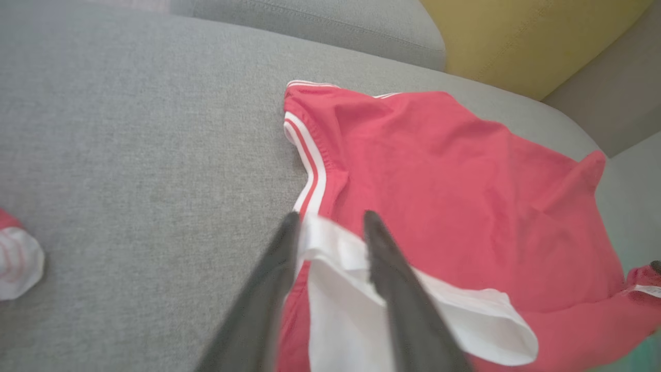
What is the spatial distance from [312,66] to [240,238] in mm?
203

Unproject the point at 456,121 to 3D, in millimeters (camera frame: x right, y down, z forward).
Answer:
(120, -72, 238)

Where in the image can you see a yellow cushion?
[516,36]

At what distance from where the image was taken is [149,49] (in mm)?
202

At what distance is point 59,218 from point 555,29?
2.521ft

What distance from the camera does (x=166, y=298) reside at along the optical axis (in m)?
0.122

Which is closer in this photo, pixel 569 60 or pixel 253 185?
pixel 253 185

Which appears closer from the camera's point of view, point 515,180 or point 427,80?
point 515,180

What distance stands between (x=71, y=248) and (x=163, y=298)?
52 mm

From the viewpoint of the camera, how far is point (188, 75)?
19.9cm

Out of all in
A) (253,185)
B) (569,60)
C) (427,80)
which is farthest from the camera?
(569,60)

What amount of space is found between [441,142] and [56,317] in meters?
0.276

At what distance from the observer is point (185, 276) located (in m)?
0.129

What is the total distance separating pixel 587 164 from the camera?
0.285 m

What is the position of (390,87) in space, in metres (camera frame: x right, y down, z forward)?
(0.069, -0.126, 0.289)

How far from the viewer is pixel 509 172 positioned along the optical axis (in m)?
0.227

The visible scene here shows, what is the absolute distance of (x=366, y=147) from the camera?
191mm

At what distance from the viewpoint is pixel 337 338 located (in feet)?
0.405
